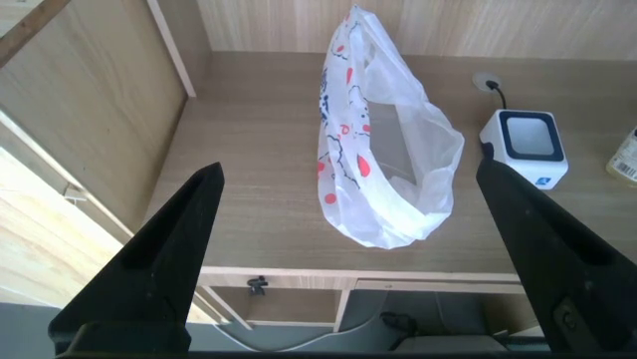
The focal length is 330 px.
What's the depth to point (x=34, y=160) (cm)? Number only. 34.8
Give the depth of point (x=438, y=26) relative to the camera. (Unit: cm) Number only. 65.1
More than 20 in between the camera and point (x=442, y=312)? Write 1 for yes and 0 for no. 1
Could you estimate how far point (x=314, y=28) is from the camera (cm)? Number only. 66.4
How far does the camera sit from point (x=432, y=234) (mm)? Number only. 483
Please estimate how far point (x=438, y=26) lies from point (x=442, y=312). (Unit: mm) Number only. 878
